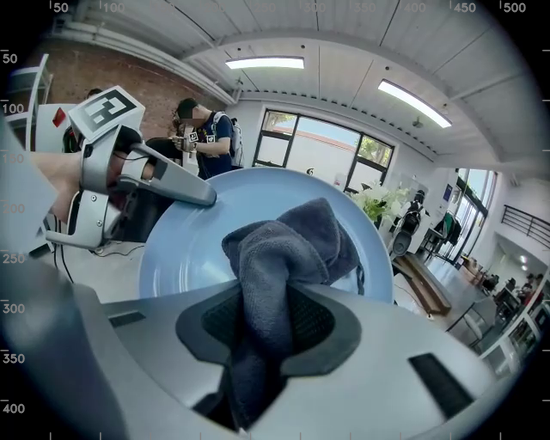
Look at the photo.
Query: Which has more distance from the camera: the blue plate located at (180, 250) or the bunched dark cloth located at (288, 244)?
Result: Checking the bunched dark cloth located at (288, 244) against the blue plate located at (180, 250), the farther from the camera turns out to be the blue plate.
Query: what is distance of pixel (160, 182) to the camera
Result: Pixel (160, 182) appears at a camera distance of 0.10 m.
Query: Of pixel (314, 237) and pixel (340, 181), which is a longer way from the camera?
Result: Seen from the camera, of pixel (314, 237) and pixel (340, 181) the further one is pixel (340, 181).
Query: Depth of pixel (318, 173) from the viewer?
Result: Pixel (318, 173) has a depth from the camera of 3.12 m.
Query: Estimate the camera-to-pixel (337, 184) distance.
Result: The distance from the camera to pixel (337, 184) is 2.66 m.
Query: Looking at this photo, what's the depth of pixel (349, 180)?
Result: Seen from the camera, pixel (349, 180) lies at a depth of 2.94 m.
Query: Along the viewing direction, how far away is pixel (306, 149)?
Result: Seen from the camera, pixel (306, 149) lies at a depth of 3.06 m.
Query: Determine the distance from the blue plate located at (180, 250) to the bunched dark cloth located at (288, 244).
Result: Taking depth into account, the blue plate located at (180, 250) and the bunched dark cloth located at (288, 244) are 0.11 m apart.
